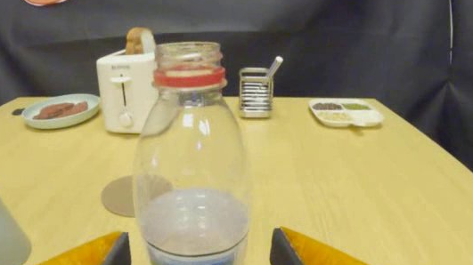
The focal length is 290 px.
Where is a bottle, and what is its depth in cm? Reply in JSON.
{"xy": [192, 170], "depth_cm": 13.4}
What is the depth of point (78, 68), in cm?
88.6
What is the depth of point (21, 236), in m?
0.26
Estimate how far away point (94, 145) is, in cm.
51.8
